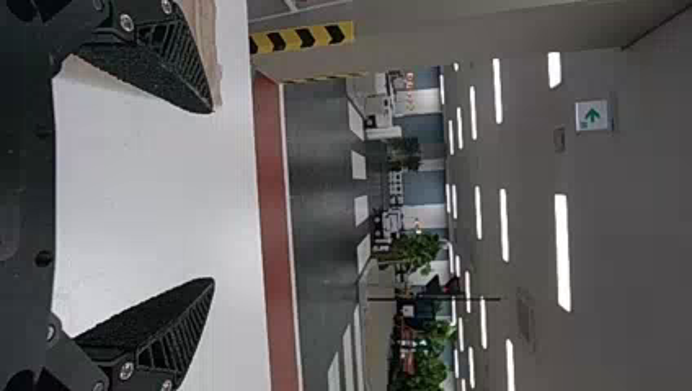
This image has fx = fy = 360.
### the depth at the spot at (351, 287)?
~19.7 feet

### How far from the camera would you say the spot at (527, 21) is?
~6.9 feet

### Looking from the camera, how much further away is the spot at (562, 131) than the spot at (637, 313)?
~3.5 feet

